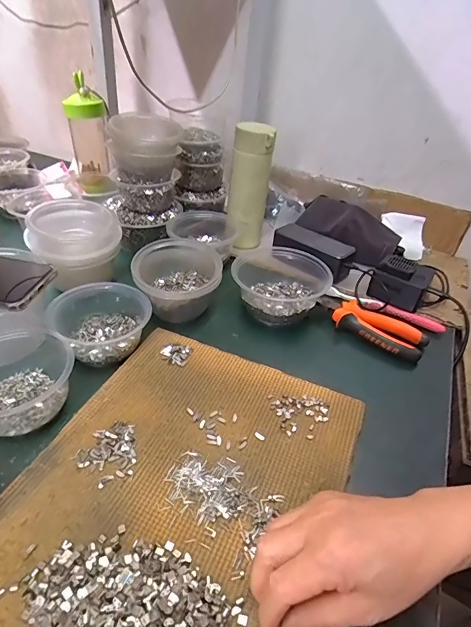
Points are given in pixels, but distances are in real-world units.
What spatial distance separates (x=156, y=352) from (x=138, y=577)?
24.2 cm

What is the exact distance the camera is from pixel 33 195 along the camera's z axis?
2.416ft

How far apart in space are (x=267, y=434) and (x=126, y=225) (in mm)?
399

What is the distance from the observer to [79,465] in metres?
0.35

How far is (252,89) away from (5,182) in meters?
0.50

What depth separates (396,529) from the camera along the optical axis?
0.818 ft

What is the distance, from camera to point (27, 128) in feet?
3.46

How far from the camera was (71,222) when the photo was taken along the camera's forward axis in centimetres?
55.7

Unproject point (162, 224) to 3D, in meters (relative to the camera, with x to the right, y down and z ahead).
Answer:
(-0.116, -0.142, 0.621)

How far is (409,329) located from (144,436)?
36.7 cm

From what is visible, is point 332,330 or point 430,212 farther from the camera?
point 430,212

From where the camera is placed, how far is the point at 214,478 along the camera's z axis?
13.75 inches

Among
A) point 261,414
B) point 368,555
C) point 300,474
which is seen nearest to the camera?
point 368,555

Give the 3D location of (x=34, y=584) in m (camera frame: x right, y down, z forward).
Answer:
(-0.143, 0.193, 0.277)

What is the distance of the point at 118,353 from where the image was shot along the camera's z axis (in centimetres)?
44.9

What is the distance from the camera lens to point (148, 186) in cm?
60.4

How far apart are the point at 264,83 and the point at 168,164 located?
0.758 ft

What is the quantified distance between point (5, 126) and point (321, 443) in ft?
3.99

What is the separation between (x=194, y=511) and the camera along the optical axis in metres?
0.33

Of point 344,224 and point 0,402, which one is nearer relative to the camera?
point 0,402

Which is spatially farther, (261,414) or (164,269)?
(164,269)

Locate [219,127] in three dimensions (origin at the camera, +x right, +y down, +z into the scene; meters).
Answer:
(-0.030, -0.341, 0.714)

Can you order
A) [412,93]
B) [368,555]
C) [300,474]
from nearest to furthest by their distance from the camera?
[368,555] < [300,474] < [412,93]
